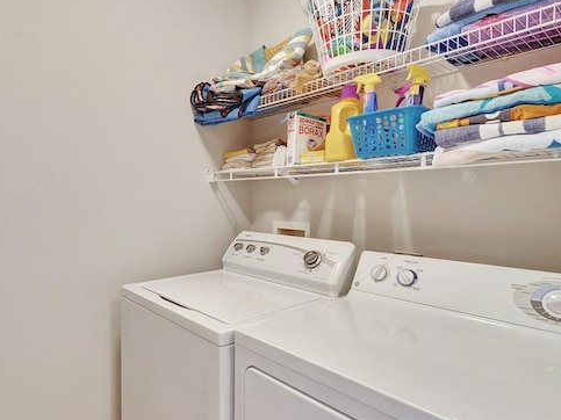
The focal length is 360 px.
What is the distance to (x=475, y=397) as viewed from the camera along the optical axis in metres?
0.66

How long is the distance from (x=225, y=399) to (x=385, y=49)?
1172 mm

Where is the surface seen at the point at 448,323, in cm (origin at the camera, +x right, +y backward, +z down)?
(46, -104, 31)

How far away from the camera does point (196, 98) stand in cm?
173

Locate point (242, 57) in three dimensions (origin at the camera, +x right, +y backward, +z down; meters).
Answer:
(-0.22, -2.01, -0.83)

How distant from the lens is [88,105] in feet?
4.74

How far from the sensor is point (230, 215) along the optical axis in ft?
6.48

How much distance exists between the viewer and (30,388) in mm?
1293

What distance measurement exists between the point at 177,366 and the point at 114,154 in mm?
924

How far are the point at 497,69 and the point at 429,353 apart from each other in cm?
94

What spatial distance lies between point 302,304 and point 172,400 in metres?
0.52

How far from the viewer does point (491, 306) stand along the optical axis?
1053mm

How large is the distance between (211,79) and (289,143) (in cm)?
66

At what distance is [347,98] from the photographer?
1.36 m

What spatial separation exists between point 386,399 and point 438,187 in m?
0.93

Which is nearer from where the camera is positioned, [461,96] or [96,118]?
[461,96]

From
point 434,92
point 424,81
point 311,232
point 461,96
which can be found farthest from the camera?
point 311,232

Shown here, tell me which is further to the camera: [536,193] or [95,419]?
[95,419]

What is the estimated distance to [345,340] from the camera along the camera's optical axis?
90 centimetres

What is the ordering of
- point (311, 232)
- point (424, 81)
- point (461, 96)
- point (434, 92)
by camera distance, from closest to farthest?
1. point (461, 96)
2. point (424, 81)
3. point (434, 92)
4. point (311, 232)

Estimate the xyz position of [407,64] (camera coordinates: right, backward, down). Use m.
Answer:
(0.39, -1.22, -0.46)

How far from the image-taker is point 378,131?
1178 mm
